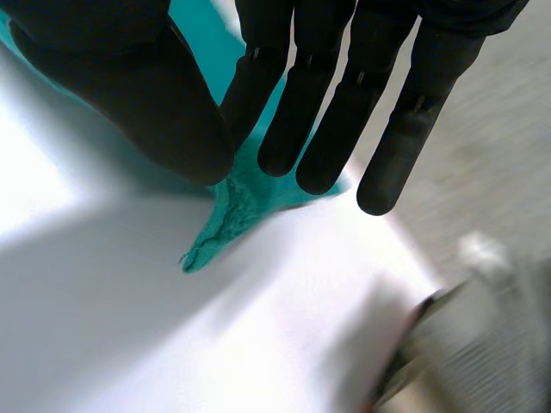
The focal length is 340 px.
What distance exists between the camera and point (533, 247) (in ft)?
1.65

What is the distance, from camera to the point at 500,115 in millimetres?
481

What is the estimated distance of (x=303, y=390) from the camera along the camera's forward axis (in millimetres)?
255

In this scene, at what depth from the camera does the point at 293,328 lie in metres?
0.28

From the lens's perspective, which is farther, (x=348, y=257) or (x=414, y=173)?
(x=414, y=173)

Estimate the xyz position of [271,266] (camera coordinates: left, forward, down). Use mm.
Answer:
(1, 311, 57)

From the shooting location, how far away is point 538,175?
0.48 m

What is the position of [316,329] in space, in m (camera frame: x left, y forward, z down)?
(-0.040, 0.307, 0.114)

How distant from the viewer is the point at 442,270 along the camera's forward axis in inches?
22.19

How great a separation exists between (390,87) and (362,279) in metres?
0.31

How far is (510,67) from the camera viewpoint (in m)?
0.46

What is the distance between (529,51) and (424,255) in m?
0.33

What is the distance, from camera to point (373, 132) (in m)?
0.56

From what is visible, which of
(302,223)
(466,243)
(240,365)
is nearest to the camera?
(240,365)

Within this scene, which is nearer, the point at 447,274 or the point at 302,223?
the point at 302,223

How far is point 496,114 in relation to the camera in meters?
0.48

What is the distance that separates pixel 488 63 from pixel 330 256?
0.36 m

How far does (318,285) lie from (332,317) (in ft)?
0.11

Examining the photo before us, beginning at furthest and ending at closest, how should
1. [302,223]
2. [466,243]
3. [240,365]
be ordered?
[466,243] > [302,223] > [240,365]

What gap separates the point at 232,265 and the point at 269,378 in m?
0.09

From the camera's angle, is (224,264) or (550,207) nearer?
(224,264)

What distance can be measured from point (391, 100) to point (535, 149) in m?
0.21

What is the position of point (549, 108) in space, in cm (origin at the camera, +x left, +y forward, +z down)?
(-37.7, 45.8, -12.9)
